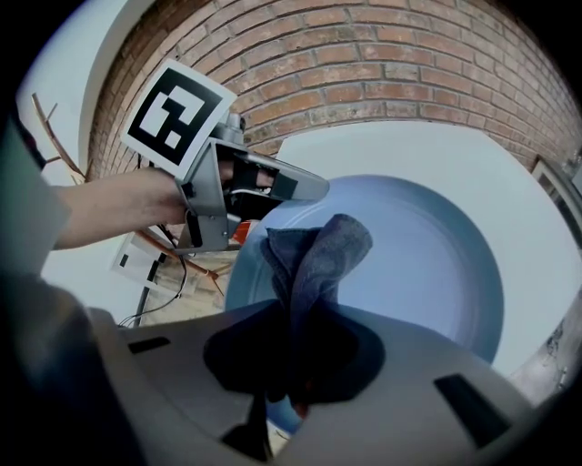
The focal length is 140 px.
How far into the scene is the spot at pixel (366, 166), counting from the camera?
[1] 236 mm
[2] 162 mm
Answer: [1] 236 mm
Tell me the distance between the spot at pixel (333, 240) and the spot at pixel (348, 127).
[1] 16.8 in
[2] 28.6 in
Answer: [1] 16.8 in
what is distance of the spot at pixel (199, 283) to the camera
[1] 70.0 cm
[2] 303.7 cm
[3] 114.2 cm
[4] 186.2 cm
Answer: [3] 114.2 cm
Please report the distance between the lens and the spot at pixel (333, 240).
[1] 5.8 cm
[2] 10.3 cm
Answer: [2] 10.3 cm
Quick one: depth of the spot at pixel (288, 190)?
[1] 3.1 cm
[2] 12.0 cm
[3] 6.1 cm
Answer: [2] 12.0 cm
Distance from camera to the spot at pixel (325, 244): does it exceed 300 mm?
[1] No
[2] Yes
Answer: [1] No
